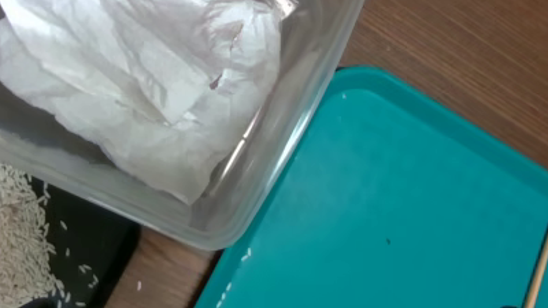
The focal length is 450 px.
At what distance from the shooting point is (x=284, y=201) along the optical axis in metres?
0.332

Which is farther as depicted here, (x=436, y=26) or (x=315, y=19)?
(x=436, y=26)

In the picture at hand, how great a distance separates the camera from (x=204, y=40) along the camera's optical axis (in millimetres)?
288

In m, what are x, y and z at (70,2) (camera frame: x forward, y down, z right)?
(0.251, -0.085, -0.114)

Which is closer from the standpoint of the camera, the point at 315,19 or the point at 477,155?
the point at 315,19

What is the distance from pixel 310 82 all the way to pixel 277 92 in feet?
0.278

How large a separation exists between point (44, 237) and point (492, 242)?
1.127 feet

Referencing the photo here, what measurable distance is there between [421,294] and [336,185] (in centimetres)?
11.5

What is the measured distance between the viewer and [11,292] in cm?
29.5

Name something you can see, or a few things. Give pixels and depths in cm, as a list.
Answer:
- napkin (140, 43): 25.2 cm

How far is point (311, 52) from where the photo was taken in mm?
278

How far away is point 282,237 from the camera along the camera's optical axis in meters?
0.332

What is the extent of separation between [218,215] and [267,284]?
8.9cm

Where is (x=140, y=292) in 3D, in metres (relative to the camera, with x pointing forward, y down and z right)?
(0.315, 0.099, -0.095)

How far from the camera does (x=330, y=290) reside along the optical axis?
33.9cm

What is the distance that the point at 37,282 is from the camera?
29.8cm

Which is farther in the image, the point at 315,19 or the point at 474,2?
the point at 474,2

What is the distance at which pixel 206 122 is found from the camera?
0.973 feet
